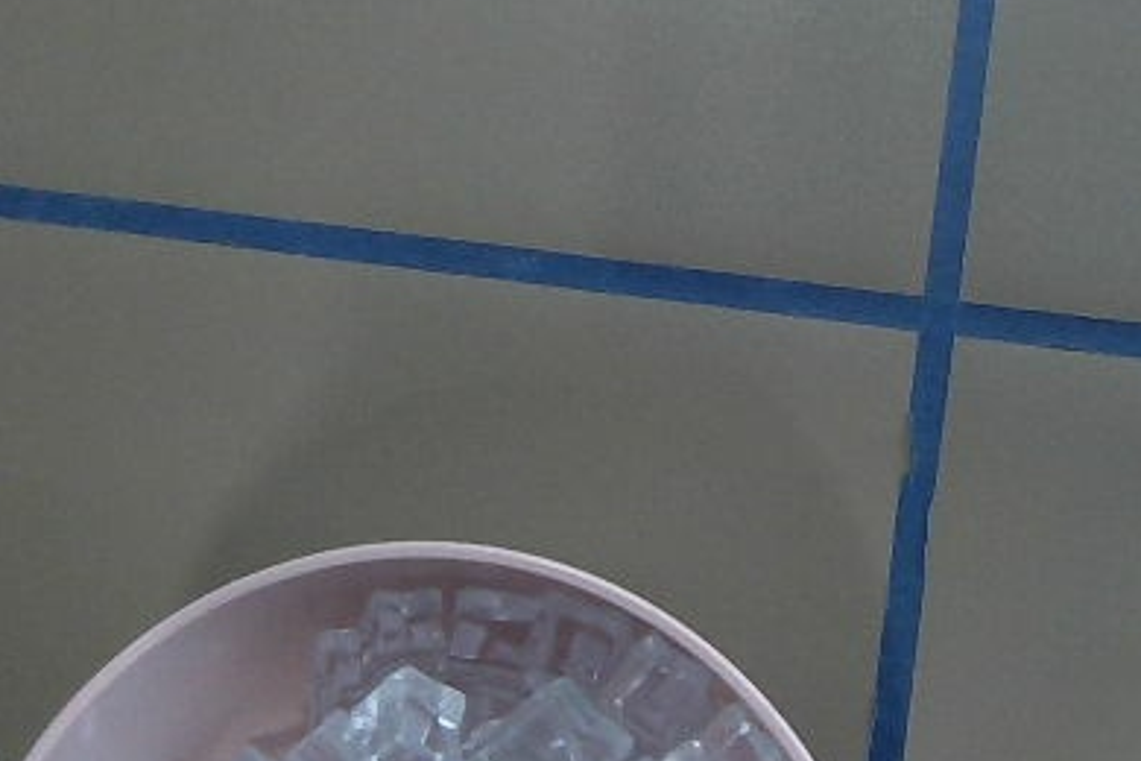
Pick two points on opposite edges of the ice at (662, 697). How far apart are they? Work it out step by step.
True size ~ 2.4 cm
Edge pixels: (623, 659), (696, 731)
Apparent size = sqrt((696 - 623)**2 + (731 - 659)**2) = 103 px
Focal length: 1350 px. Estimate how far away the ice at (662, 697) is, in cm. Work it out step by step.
Distance from the camera = focal length * true size / apparent size = 1350 * 2.4 / 103 = 31.5 cm
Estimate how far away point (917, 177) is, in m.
0.39
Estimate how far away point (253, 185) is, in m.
0.40
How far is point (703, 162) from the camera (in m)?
0.39
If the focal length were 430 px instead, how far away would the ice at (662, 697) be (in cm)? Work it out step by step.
Distance from the camera = focal length * true size / apparent size = 430 * 2.4 / 103 = 10.0 cm
